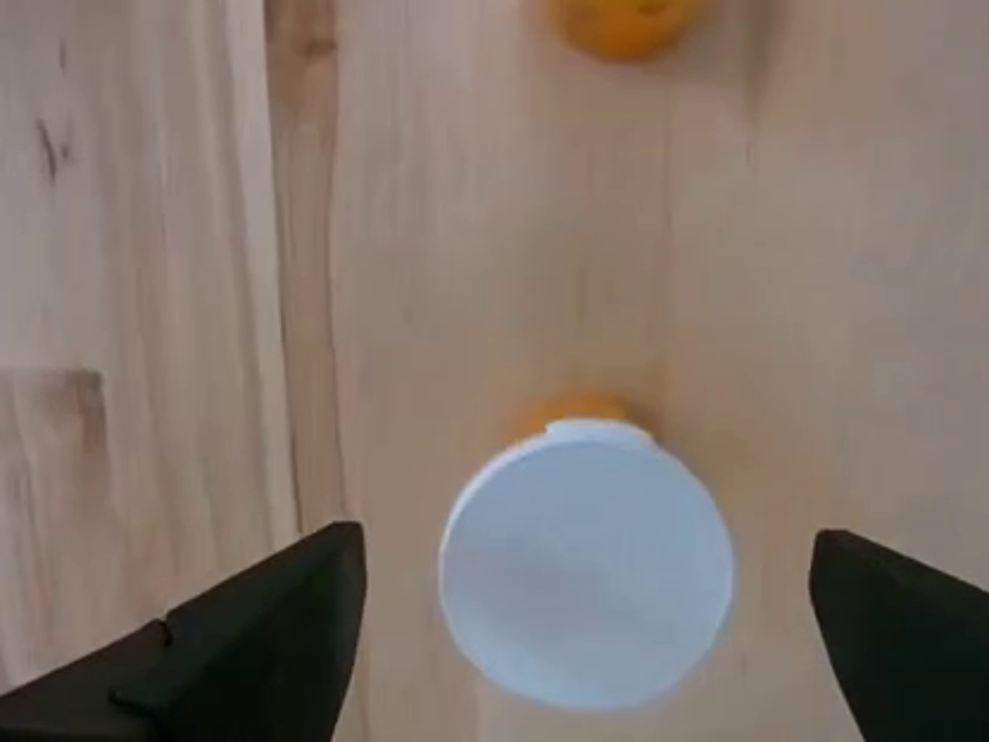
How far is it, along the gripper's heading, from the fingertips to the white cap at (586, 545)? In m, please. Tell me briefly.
The approach depth from the fingertips to the white cap at (586, 545) is about 0.009 m.
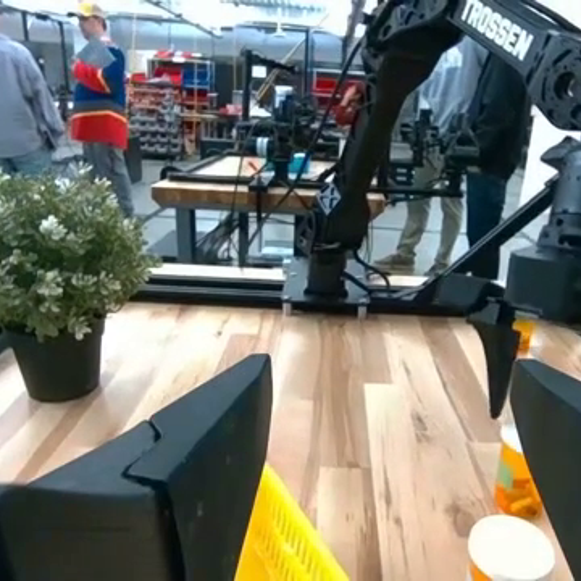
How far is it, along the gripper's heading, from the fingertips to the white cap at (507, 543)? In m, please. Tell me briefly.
The approach depth from the fingertips to the white cap at (507, 543) is about 0.123 m.
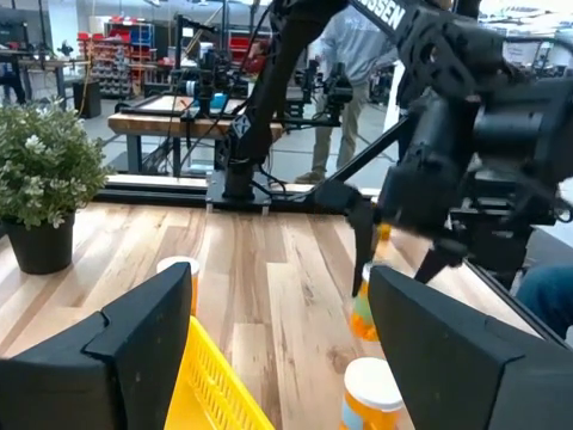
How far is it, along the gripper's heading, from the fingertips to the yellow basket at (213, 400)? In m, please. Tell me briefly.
The approach depth from the fingertips to the yellow basket at (213, 400) is about 0.143 m.
